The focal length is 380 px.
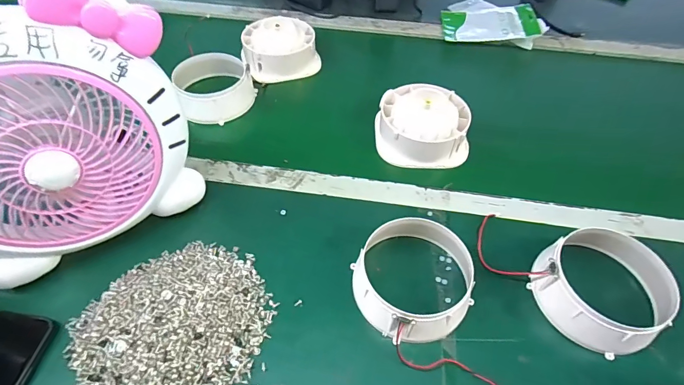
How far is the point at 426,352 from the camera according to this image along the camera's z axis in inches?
15.26

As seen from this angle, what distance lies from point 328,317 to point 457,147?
0.31 metres

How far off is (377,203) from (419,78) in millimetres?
429

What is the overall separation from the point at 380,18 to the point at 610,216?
1.897 ft

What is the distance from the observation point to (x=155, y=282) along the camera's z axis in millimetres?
418

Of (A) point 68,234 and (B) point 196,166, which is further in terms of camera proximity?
(B) point 196,166

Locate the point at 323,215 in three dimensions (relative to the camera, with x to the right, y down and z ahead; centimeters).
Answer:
(-2.3, 3.0, 48.9)

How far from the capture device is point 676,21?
0.83 meters

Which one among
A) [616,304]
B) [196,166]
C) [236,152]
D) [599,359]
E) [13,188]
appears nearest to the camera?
[13,188]

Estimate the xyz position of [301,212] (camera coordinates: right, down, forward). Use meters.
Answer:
(-0.052, 0.026, 0.493)

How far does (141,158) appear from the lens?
40.3 cm

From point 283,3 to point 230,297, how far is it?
0.67 meters

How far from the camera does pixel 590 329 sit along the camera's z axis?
38.1cm

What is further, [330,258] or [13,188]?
[330,258]

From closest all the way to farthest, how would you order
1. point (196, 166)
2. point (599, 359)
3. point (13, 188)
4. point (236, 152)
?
point (13, 188)
point (599, 359)
point (196, 166)
point (236, 152)

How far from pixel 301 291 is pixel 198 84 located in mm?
418

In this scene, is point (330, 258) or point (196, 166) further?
point (196, 166)

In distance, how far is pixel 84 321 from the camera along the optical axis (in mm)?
393

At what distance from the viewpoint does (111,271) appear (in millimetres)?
465

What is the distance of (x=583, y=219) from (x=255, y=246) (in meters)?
0.41

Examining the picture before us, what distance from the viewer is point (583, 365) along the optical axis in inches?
15.60

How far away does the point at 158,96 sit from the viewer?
38.7 cm

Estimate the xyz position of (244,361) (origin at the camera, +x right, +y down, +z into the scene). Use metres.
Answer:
(-0.095, 0.165, 0.377)
